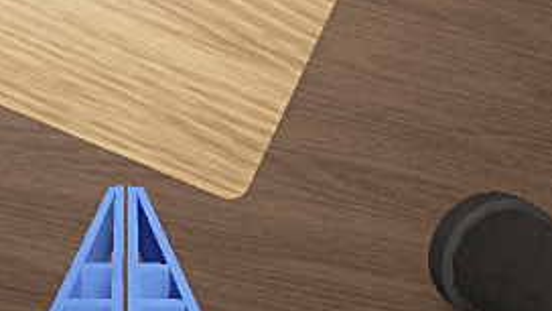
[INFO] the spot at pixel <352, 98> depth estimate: 50.0 cm.
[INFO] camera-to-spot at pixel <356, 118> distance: 50.4 cm.
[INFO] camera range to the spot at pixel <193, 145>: 47.2 cm.
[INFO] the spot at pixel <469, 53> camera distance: 52.0 cm.
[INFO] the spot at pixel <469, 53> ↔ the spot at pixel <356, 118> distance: 9.0 cm.
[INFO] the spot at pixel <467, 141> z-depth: 53.4 cm.
